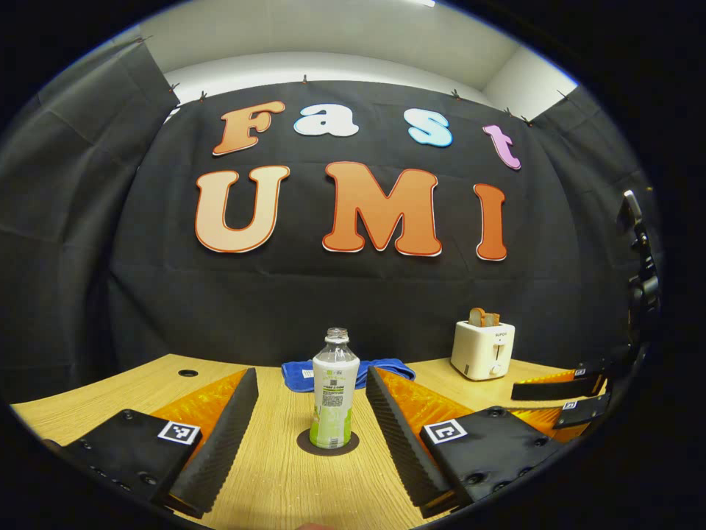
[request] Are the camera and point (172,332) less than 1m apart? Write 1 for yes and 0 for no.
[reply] 1
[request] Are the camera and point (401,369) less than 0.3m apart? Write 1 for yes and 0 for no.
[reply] 0
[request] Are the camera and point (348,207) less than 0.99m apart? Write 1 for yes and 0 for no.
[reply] 1
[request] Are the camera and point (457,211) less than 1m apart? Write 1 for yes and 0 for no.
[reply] 1
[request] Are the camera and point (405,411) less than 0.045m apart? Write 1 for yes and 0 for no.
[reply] 0
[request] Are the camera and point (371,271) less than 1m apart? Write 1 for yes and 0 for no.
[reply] 1
